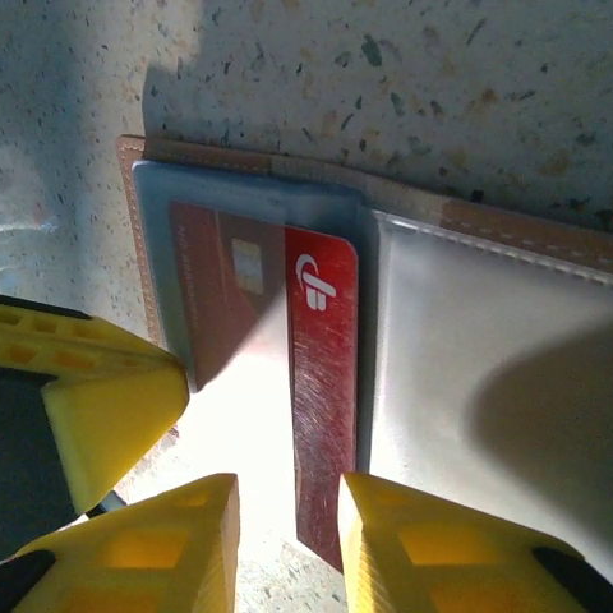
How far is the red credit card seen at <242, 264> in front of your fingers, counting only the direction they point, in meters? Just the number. 0.037
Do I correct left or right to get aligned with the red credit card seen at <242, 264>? left
